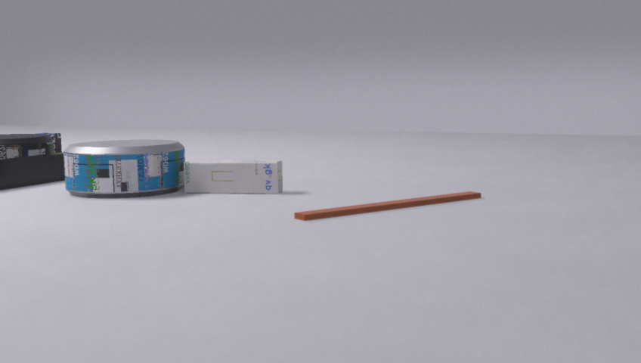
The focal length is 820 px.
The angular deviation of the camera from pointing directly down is 83 degrees.
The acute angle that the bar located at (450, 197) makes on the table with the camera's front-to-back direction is 56 degrees.
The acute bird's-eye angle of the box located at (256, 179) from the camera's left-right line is 11 degrees.
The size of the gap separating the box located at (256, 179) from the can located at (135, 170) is 0.5 centimeters.
